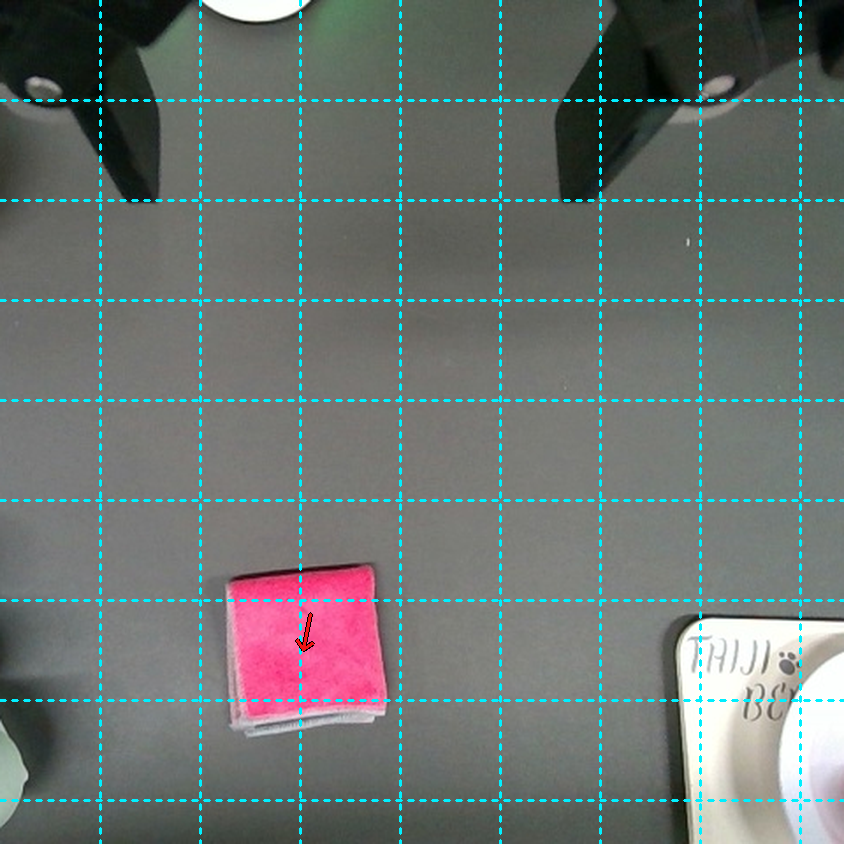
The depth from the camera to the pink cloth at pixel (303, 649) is 543 millimeters.
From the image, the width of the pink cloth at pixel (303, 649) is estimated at 124 millimeters.
